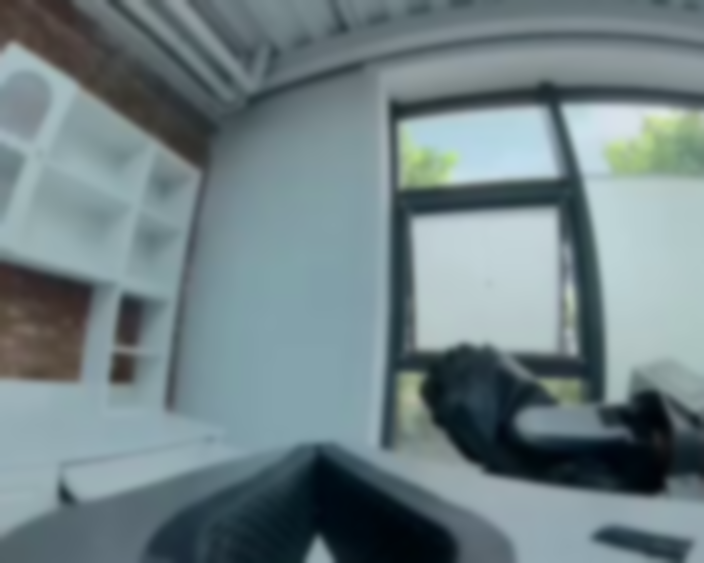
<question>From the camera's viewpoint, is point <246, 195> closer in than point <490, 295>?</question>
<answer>Nope.</answer>
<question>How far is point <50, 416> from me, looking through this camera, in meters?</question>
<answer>0.70 metres.</answer>
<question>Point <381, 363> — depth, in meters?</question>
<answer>1.34 metres.</answer>
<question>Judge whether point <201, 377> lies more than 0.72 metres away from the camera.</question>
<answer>Yep.</answer>
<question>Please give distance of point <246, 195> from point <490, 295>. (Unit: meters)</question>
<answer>1.43 metres.</answer>
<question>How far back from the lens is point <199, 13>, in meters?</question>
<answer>1.37 metres.</answer>
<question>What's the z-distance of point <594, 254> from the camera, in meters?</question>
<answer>1.27 metres.</answer>
